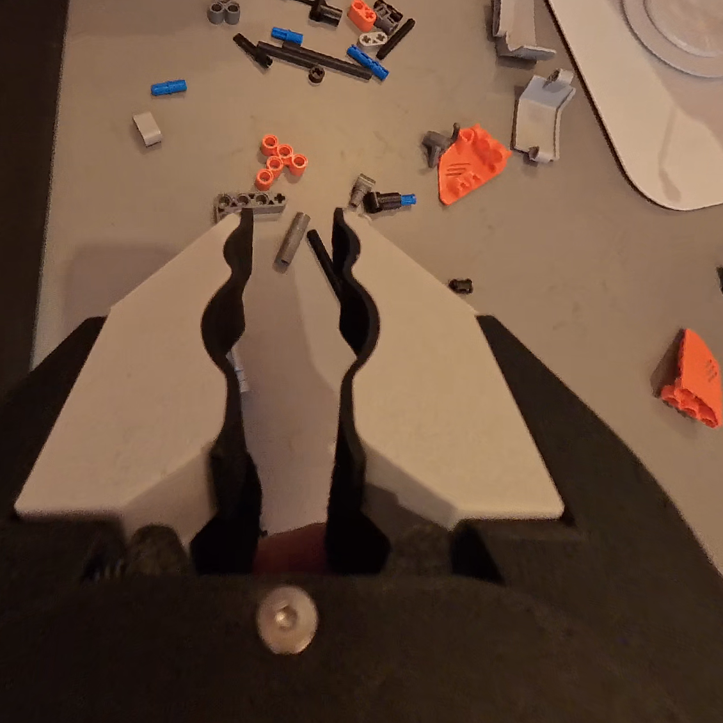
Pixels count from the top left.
Q: Looking at this photo, is the surface at 307,578 farther from the camera than the grey tabletop at 543,281?
(a) Yes (b) No
A: b
Q: What's the depth to the surface at 153,246?
(a) 8 inches (b) 14 inches
A: a
Q: Please estimate how far the grey tabletop at 543,281 lies from the surface at 307,578.
(a) 42 inches (b) 19 inches (c) 9 inches
A: c
Q: What depth does the camera see the surface at 460,530 at?
(a) 6 inches (b) 3 inches
A: b
Q: Need the farther of the surface at 710,158 and the surface at 128,195 from the camera.
(a) the surface at 128,195 (b) the surface at 710,158
A: b
Q: Can you tell how far the surface at 466,118 is from the camera?
(a) 10 inches (b) 2 inches (c) 1 inch (d) 5 inches
A: a
Q: How far away from the viewer does the surface at 578,2 sit?
(a) 11 inches (b) 3 inches (c) 2 inches (d) 6 inches
A: a
Q: How far would I have to move to get from the surface at 578,2 to the surface at 460,530 in a straight line?
(a) 3 inches (b) 13 inches (c) 8 inches (d) 5 inches
A: b
